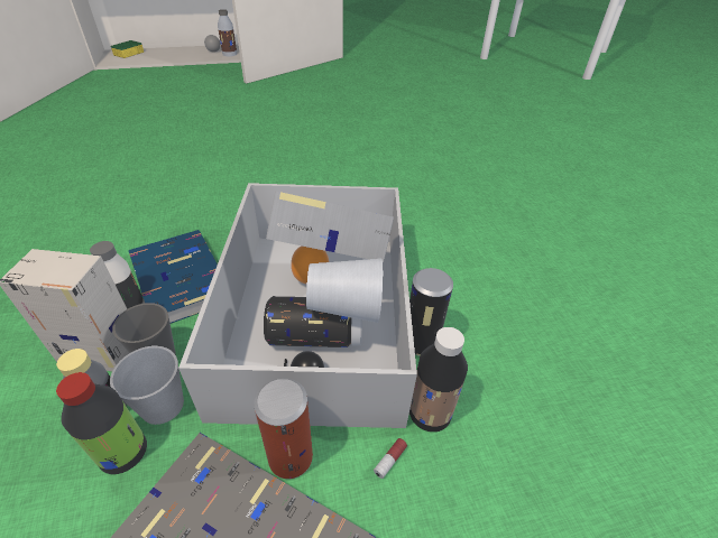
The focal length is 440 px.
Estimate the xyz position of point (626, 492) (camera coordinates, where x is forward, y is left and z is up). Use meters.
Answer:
(0.508, -0.311, -0.260)

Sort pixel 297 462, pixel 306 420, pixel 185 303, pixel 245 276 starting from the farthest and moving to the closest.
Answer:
1. pixel 245 276
2. pixel 185 303
3. pixel 297 462
4. pixel 306 420

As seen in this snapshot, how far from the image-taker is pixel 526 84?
1.490 m

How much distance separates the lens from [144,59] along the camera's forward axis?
153.8cm

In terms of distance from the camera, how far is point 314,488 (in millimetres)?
501

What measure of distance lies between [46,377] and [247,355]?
0.270 meters

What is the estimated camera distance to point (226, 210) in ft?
2.951

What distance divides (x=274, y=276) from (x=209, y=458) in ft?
1.092

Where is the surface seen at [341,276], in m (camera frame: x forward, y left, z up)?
(0.551, 0.022, -0.009)

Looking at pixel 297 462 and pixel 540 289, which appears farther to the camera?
pixel 540 289

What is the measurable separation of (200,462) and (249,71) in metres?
1.264

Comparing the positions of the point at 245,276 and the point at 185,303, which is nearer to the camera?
the point at 185,303

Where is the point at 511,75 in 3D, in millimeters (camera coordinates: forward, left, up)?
(1552, -541, 688)

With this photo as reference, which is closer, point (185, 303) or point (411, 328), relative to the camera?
point (411, 328)

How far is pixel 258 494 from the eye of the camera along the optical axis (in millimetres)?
463

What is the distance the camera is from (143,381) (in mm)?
563

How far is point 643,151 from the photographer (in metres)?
1.145

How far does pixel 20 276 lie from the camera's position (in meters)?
0.510

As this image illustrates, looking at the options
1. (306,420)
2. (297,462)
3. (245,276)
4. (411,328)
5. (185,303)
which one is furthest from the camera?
(245,276)

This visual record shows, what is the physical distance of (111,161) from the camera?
103.0cm

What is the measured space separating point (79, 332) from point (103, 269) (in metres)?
0.086

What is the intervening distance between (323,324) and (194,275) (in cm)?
26.1

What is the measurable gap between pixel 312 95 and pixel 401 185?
0.567 m
